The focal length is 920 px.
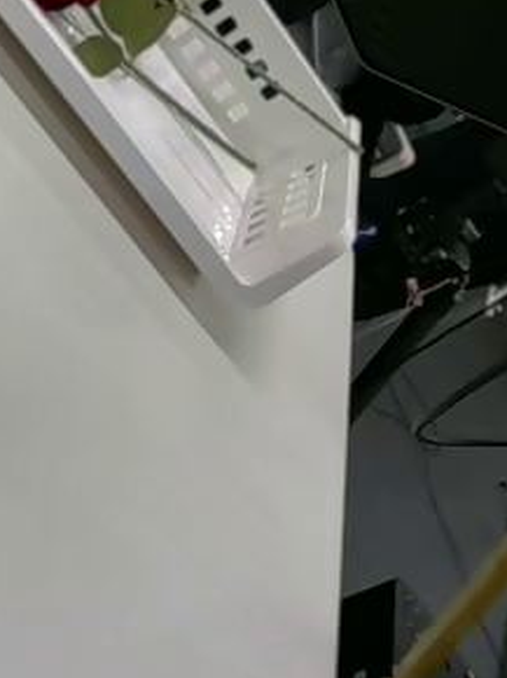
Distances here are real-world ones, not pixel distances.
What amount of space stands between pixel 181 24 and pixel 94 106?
25.4 cm

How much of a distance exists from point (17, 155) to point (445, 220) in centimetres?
75.4

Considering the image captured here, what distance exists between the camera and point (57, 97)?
0.642 metres

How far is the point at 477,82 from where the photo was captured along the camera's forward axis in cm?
12.4

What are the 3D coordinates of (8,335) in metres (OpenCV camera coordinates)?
(-0.130, -0.003, 0.492)

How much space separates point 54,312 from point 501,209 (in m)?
0.795

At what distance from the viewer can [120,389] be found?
559 mm

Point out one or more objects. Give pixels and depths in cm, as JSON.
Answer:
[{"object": "green stem", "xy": [188, 115], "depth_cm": 80.5}, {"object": "shallow white plastic tray", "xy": [265, 225], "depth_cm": 76.4}]

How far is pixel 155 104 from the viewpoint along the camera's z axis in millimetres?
765

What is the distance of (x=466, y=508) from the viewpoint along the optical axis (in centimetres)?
344.2

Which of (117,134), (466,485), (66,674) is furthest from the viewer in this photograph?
(466,485)

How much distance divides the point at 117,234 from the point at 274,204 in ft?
0.652

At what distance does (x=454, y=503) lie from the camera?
3.347 meters

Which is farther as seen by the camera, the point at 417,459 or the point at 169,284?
the point at 417,459

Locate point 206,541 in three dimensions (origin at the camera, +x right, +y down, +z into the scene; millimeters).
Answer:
(-28, 117, 572)

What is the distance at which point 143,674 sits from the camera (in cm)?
47.8

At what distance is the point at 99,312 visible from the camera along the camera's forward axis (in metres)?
0.576

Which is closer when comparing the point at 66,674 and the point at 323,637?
the point at 66,674
